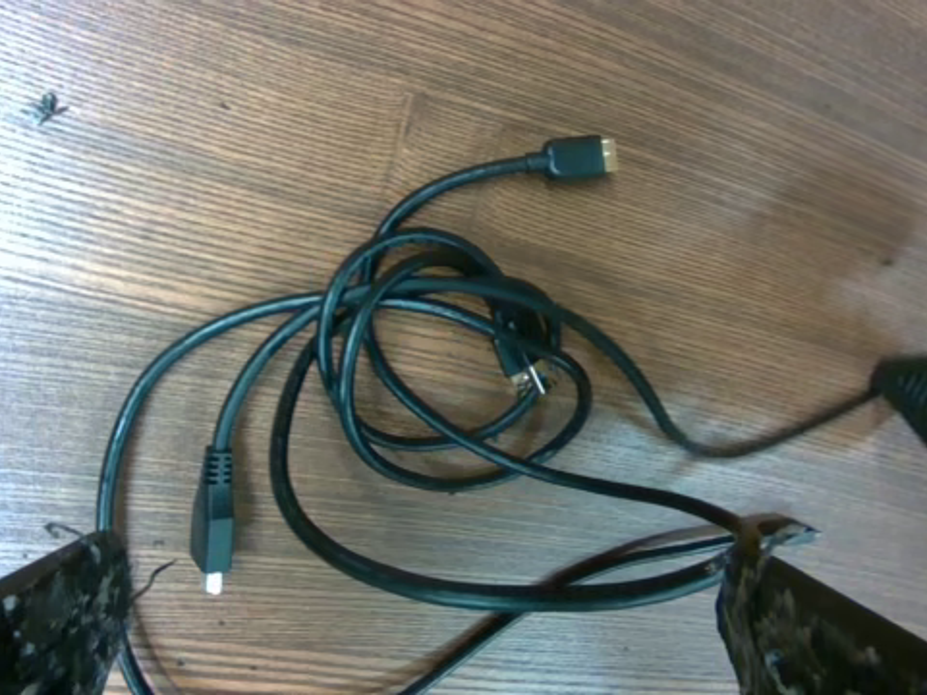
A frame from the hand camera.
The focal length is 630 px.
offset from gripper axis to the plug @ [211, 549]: Left by 7.9 cm and down by 9.0 cm
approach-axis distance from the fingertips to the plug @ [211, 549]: 9.8 cm
